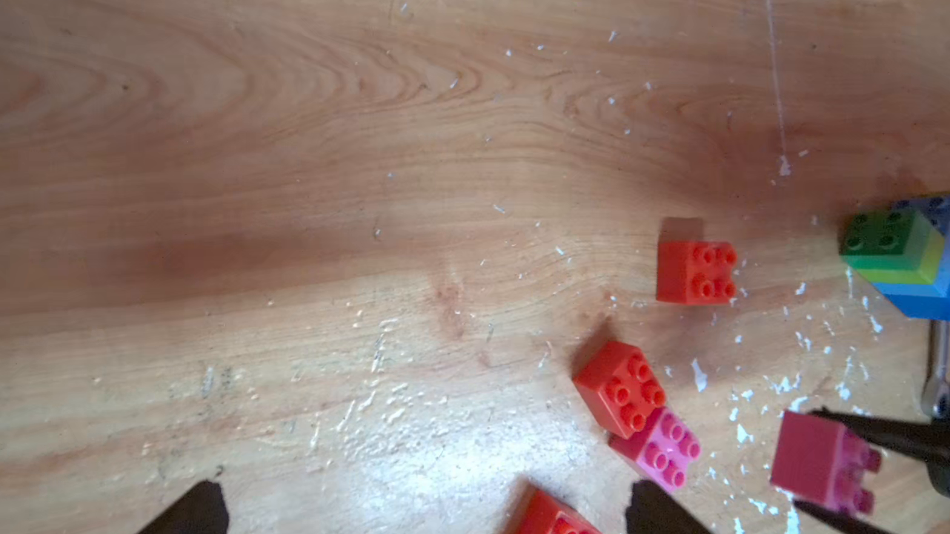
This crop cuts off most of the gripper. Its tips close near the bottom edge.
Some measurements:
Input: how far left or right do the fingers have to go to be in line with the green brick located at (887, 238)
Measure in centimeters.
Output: right: 29.5 cm
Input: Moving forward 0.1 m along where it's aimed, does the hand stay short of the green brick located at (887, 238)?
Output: yep
